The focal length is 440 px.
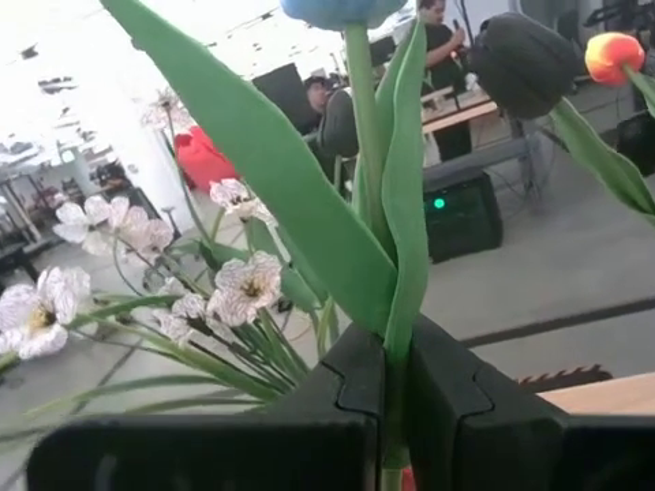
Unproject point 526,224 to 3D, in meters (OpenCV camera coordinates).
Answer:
(1.321, -0.141, 2.880)

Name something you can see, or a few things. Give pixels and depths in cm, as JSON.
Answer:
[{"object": "orange tulip", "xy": [612, 55], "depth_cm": 29.4}, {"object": "long leaves", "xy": [276, 177], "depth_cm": 9.1}, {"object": "black tulip", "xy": [528, 62], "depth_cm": 18.6}]

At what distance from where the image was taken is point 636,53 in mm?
292

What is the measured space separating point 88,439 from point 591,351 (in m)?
2.061

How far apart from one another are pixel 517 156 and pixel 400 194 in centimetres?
300.4

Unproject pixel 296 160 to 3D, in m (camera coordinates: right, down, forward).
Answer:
(-0.006, -0.017, 0.091)

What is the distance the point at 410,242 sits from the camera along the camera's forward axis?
92mm

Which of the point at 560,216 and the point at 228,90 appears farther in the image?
the point at 560,216

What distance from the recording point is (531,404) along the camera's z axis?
0.060 meters

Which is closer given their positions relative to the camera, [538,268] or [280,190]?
[280,190]

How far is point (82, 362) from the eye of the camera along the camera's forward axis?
347.8cm

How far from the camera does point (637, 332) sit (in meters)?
1.728

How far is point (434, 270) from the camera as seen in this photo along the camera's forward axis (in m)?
2.795

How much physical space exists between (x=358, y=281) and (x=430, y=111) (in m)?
3.028

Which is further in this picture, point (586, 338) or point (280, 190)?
point (586, 338)

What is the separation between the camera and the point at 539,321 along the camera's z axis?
1995mm

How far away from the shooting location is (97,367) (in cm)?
326.7

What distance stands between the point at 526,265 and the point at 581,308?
52.1 centimetres
